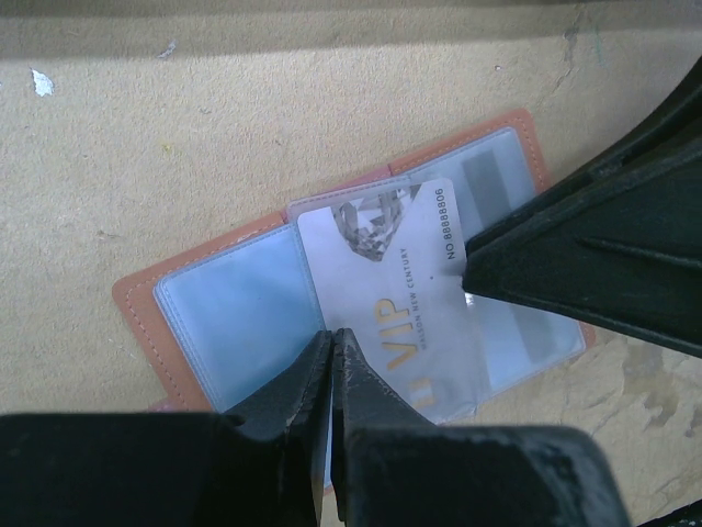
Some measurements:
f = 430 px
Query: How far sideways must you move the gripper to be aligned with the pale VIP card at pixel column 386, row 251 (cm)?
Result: Right 1.9 centimeters
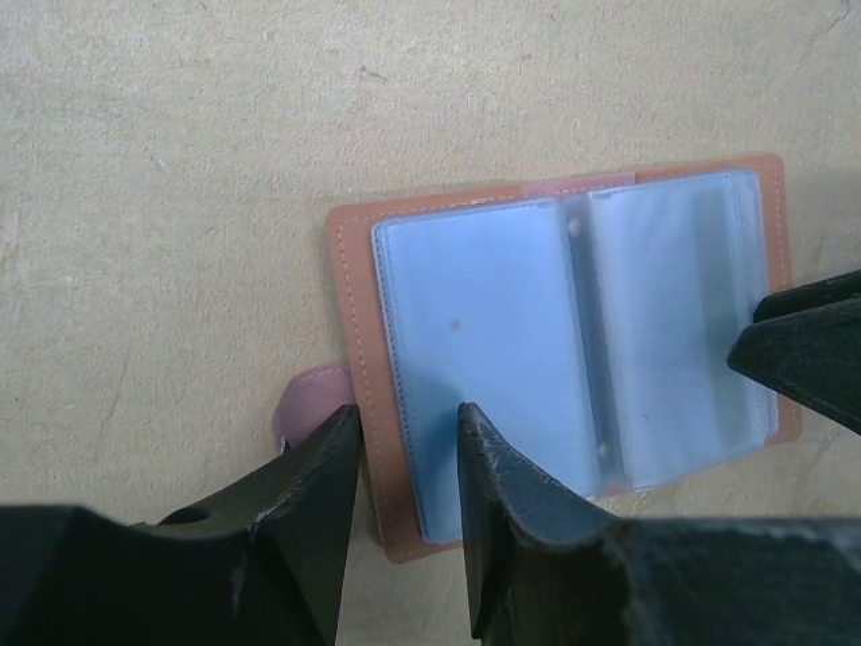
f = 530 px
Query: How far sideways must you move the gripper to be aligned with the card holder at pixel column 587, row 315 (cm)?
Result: Right 5.4 centimeters
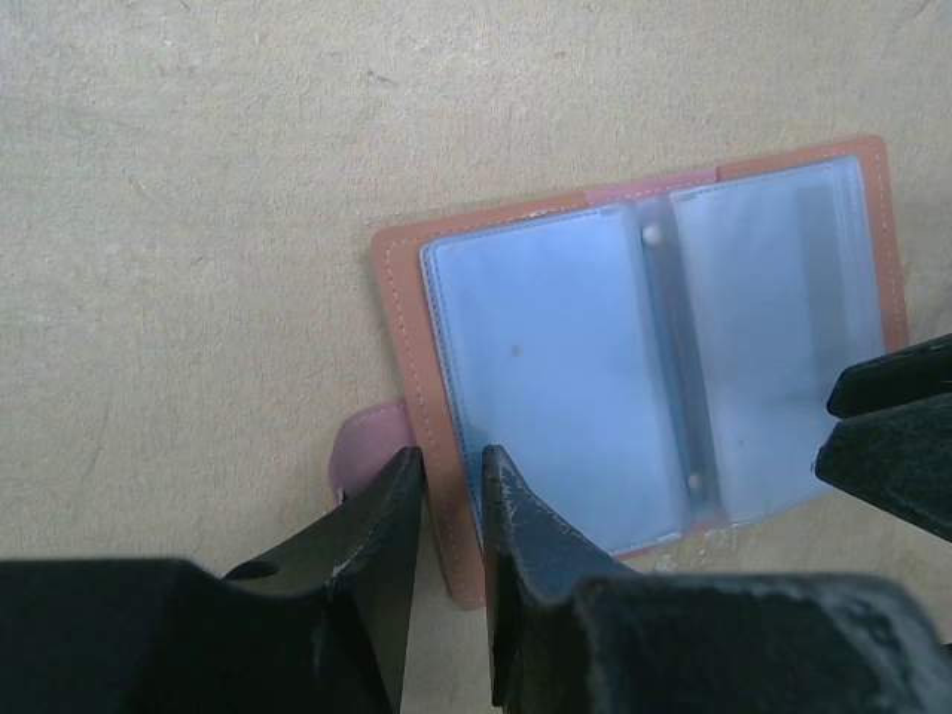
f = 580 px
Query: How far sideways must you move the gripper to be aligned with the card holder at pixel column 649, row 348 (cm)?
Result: Right 5.4 centimeters
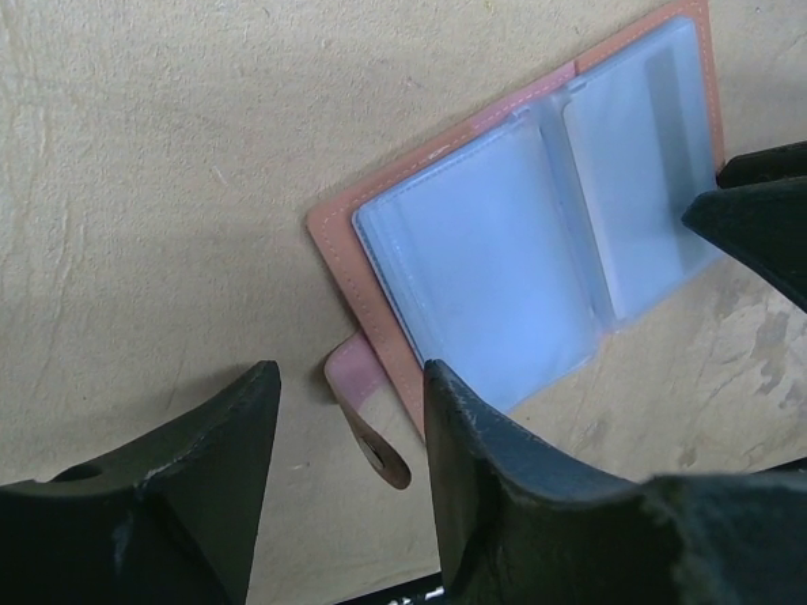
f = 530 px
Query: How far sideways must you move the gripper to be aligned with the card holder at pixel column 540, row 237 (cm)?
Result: Right 6.3 centimeters
